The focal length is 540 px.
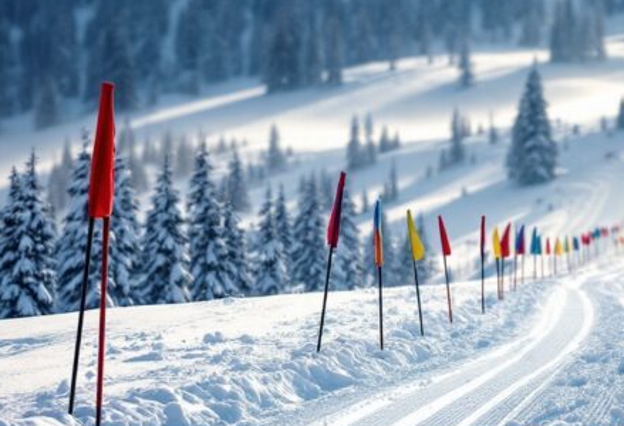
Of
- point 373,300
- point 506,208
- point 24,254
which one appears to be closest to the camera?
point 373,300

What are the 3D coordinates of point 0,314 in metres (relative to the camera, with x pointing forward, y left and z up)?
(26.79, 14.17, -4.83)

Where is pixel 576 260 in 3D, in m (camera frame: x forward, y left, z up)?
(52.10, -26.90, -4.81)

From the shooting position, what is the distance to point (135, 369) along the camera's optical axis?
7.65 m

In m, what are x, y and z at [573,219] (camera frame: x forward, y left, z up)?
(67.87, -34.39, -0.80)

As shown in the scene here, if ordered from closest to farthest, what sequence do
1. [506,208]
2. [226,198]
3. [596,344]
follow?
[596,344]
[226,198]
[506,208]

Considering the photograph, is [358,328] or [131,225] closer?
[358,328]

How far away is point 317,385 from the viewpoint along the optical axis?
738cm

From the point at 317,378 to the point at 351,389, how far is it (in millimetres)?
674

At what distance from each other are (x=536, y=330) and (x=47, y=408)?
390 inches

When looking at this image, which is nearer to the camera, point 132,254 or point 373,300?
point 373,300

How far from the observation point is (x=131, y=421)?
18.0 ft

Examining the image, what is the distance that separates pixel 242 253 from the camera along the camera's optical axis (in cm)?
3383

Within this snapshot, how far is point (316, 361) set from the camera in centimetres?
801

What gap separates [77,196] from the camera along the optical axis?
94.4ft

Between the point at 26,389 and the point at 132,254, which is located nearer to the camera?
the point at 26,389

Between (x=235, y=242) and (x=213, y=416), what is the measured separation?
27.9 m

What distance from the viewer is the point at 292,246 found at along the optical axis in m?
39.4

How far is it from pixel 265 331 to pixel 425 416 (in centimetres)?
572

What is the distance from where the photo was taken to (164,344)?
9561 mm

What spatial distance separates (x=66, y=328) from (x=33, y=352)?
241cm

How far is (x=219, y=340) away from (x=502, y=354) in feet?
16.6

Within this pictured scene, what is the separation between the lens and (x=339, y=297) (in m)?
17.4
